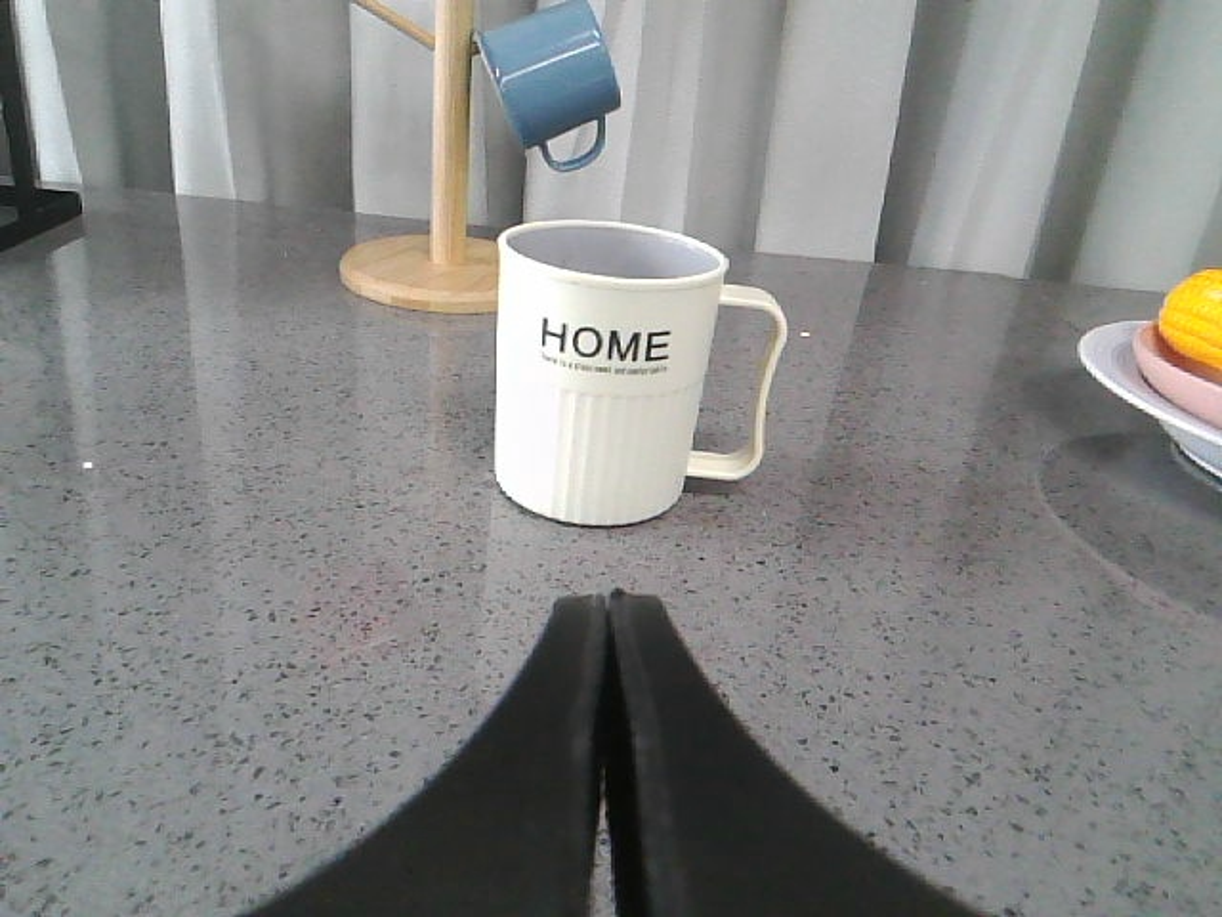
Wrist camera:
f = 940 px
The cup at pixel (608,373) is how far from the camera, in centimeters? Approximately 32.0 cm.
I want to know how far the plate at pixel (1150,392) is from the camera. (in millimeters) Approximately 443 mm.
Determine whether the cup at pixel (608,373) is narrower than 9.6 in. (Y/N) Y.
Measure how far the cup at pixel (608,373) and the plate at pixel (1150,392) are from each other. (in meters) Approximately 0.282 m.
